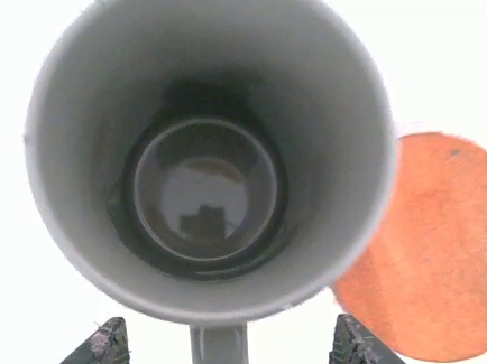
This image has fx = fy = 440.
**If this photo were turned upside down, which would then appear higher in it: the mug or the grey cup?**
the grey cup

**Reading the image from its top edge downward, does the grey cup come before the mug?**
no

